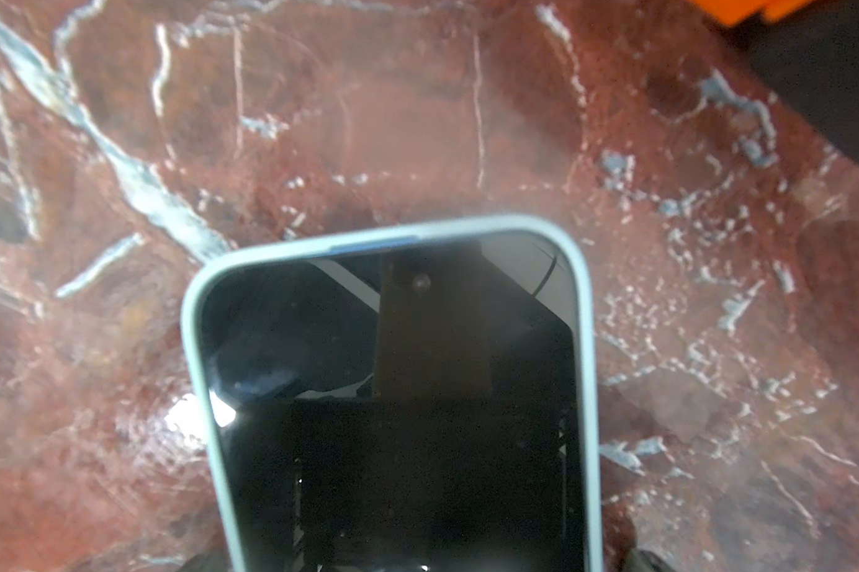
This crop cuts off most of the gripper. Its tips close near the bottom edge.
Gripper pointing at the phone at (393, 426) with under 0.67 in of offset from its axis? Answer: No
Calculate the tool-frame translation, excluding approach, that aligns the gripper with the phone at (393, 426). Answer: 0.2 in left, 1.2 in up
